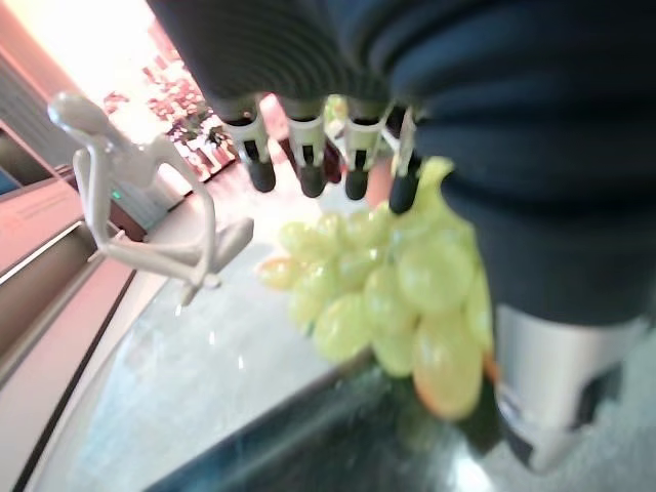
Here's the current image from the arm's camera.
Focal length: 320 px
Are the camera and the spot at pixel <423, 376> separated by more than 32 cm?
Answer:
no
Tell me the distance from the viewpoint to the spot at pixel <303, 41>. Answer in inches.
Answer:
The spot at pixel <303, 41> sits about 2.6 in away.
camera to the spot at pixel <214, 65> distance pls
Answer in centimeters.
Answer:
Close to 7.5 cm.
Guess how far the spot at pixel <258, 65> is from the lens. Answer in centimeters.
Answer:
About 7.5 cm from the camera.
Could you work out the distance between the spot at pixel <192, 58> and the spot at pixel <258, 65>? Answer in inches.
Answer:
Around 0.6 in.
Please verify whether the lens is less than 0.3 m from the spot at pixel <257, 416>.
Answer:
yes
